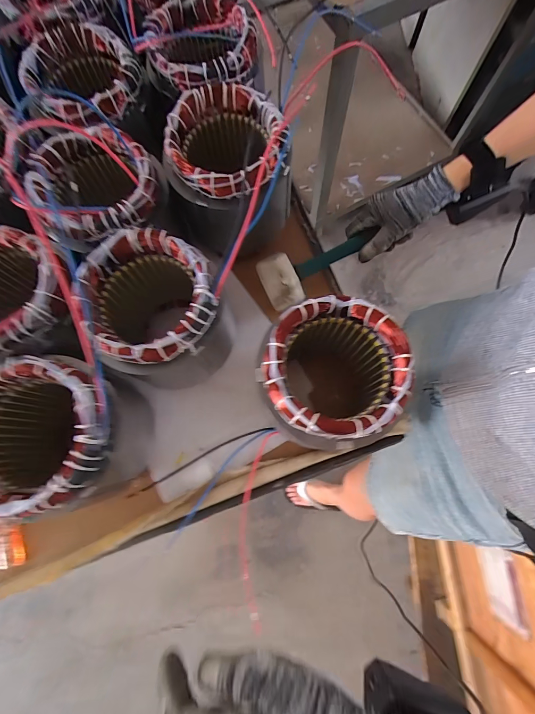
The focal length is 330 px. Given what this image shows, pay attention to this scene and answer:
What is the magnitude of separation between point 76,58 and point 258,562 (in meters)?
1.304

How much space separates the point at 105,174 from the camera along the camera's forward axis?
0.417 meters

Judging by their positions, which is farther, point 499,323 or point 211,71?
point 211,71

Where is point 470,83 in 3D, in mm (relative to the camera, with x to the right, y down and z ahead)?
(824, -1109, 1335)

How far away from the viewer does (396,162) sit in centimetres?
131.3

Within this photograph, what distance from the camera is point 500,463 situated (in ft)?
1.103

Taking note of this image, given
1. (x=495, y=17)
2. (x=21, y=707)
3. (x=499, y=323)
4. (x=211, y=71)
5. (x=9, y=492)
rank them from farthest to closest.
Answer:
1. (x=495, y=17)
2. (x=21, y=707)
3. (x=211, y=71)
4. (x=499, y=323)
5. (x=9, y=492)

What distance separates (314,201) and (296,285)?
3.045 feet

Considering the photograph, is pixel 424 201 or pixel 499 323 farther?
pixel 424 201

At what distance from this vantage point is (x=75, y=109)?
1.238 ft

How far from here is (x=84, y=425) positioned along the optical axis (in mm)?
292

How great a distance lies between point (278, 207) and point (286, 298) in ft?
0.490

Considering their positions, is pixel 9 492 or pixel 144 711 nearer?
pixel 9 492

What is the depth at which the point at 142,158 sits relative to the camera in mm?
362

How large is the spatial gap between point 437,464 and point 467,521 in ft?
0.239

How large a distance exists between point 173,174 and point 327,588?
126.8 centimetres

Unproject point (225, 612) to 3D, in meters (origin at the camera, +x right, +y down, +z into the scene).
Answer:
(-0.137, 0.840, 1.080)

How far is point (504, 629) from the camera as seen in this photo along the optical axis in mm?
749

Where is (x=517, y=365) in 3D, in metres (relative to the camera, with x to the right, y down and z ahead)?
(0.225, 0.007, 0.296)

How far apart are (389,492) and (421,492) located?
70 mm

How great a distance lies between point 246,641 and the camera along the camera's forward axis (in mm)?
1066

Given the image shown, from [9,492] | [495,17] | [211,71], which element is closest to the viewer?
[9,492]

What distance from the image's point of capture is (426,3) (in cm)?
75.7
